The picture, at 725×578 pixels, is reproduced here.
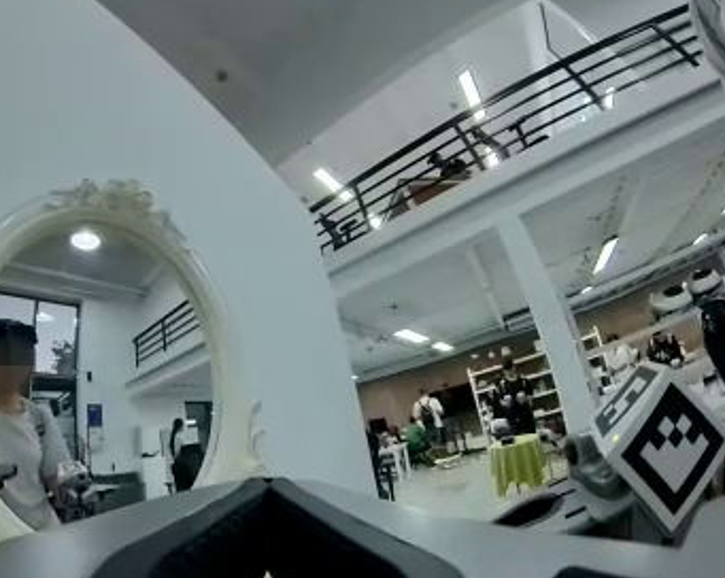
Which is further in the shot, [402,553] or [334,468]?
[334,468]

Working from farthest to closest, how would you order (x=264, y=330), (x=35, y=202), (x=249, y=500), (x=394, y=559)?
1. (x=264, y=330)
2. (x=35, y=202)
3. (x=249, y=500)
4. (x=394, y=559)

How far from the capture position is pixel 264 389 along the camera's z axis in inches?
24.74

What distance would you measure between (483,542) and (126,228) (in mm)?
593

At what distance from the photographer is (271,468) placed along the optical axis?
56.4cm

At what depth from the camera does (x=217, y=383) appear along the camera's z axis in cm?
54.3

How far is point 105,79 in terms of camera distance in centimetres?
49.4

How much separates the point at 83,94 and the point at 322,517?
78.6 cm

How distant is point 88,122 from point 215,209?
337 millimetres

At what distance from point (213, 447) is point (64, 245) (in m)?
0.429

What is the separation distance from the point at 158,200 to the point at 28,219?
25.8cm

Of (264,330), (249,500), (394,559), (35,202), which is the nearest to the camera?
(394,559)

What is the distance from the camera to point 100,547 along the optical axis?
0.139 ft

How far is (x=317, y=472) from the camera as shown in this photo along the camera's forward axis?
27.84 inches

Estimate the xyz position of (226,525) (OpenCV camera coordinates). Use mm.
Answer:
(-33, 66, 69)

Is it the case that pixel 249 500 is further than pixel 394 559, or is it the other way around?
pixel 249 500

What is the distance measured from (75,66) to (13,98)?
0.628 ft

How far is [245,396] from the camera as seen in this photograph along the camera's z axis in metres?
0.570

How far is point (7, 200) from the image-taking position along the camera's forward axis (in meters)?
0.269

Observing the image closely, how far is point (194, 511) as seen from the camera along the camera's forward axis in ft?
0.222

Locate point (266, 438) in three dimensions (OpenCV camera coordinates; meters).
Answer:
(-0.179, 0.302, 0.581)

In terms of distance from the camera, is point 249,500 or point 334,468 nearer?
point 249,500

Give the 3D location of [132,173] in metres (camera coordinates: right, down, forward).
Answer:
(-0.419, -0.236, 0.492)
